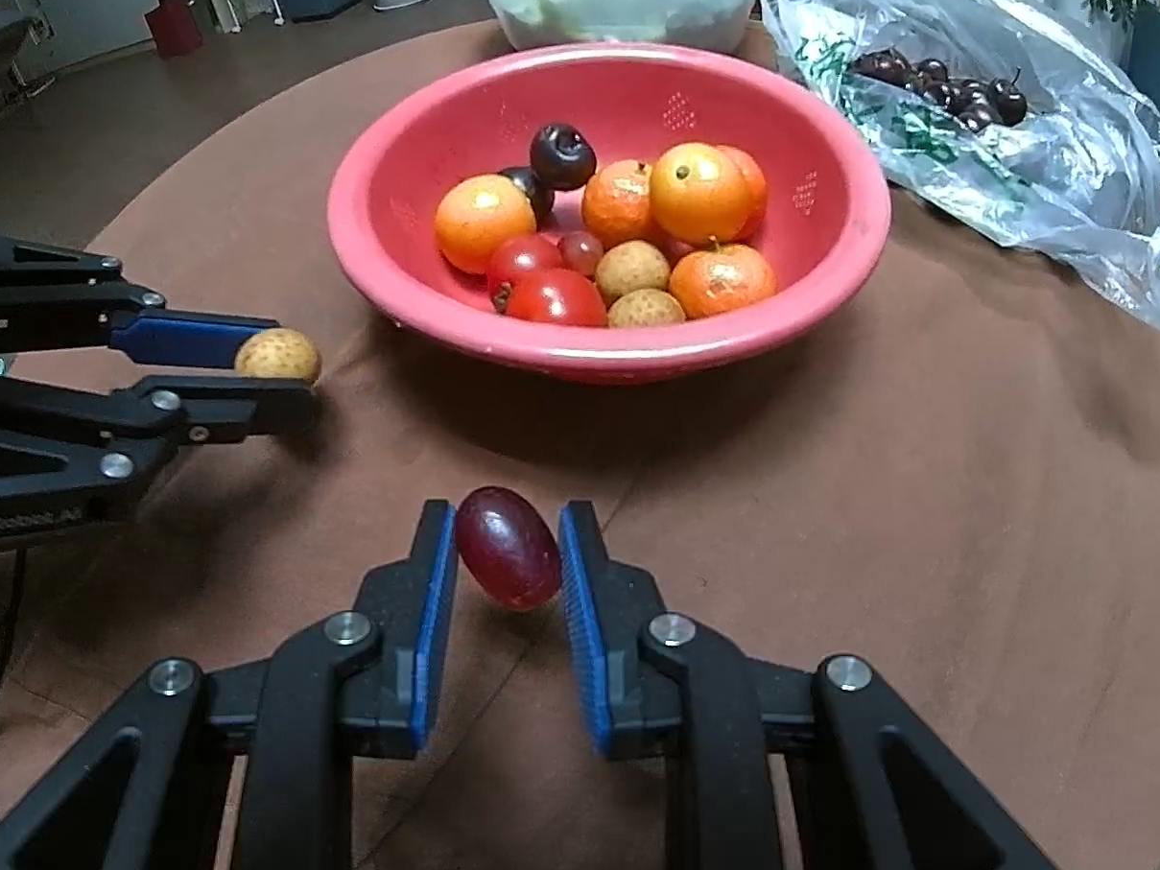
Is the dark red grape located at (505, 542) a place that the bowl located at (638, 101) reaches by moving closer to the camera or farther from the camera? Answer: closer
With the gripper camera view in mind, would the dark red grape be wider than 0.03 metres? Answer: No.
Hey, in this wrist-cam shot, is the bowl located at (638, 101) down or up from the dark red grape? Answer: up
